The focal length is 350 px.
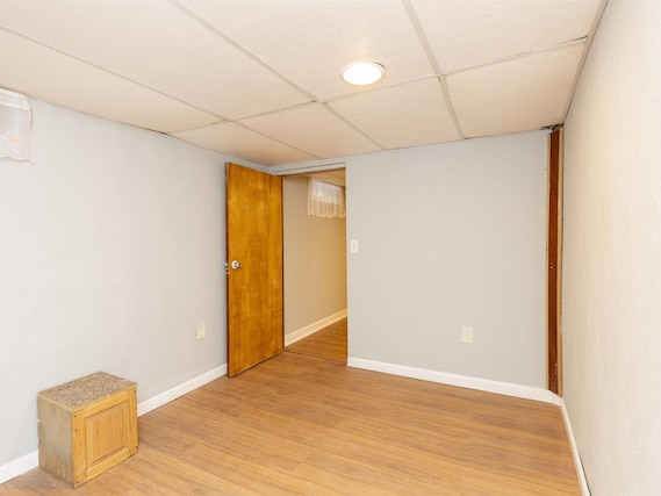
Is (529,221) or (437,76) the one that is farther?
(529,221)

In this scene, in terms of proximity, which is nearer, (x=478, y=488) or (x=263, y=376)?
(x=478, y=488)

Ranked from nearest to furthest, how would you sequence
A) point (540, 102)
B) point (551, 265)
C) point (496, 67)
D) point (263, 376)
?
point (496, 67), point (540, 102), point (551, 265), point (263, 376)

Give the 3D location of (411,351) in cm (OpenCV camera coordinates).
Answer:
(71, 91, 311)

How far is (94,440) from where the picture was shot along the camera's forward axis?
5.80 feet

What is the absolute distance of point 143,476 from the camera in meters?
1.78

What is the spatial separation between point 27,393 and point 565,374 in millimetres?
3231

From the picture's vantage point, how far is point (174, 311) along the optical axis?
8.87 feet

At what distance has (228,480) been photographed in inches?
69.6

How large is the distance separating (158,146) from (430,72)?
1.97 m

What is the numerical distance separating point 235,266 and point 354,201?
1.26 metres

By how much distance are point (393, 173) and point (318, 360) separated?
1971 millimetres

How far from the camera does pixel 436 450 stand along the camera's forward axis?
205cm

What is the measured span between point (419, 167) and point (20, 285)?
9.43 ft

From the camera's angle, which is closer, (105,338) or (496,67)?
(496,67)

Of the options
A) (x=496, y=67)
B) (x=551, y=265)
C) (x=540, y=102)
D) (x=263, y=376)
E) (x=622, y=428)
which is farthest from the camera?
(x=263, y=376)

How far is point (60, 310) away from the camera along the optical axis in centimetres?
198

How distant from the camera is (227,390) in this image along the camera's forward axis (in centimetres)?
282

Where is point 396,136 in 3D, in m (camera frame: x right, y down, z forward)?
(0.51, -0.86, 2.72)

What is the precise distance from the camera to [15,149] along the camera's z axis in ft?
5.79

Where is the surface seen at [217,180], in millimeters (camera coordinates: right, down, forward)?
(-1018, -606, 3100)

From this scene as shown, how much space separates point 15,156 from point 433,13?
212 centimetres

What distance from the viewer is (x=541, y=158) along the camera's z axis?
265cm
